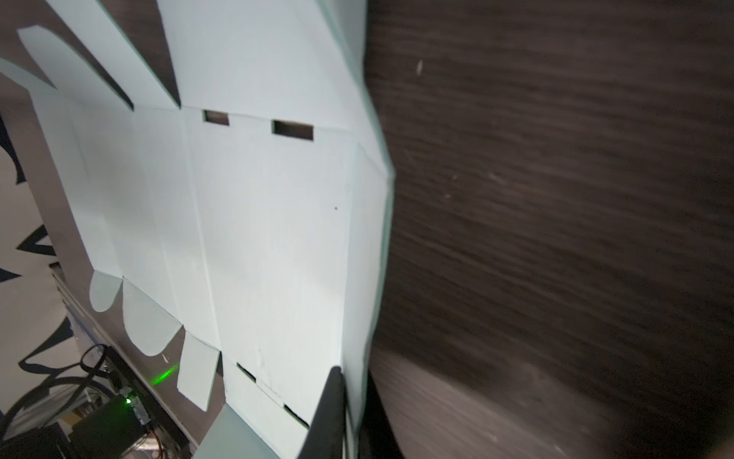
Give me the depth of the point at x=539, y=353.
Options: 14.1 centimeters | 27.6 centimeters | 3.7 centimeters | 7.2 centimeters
7.2 centimeters
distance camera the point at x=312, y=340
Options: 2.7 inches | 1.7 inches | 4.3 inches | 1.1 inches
4.3 inches
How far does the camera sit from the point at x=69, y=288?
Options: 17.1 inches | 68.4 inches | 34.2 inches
17.1 inches
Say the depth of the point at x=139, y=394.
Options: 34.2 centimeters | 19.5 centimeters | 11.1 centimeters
34.2 centimeters
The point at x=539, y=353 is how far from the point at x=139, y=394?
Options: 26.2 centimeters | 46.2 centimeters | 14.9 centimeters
46.2 centimeters
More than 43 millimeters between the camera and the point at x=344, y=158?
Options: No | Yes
Yes
